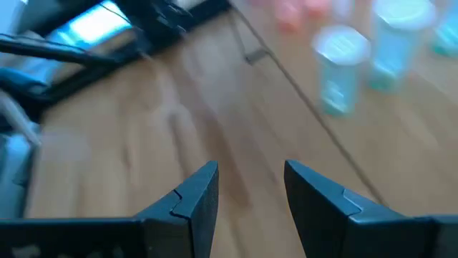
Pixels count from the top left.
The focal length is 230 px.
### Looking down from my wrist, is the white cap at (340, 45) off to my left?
No

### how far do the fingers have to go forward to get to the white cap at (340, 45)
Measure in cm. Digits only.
4.8

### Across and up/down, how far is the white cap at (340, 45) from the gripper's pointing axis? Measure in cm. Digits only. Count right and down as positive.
5.2, -5.4

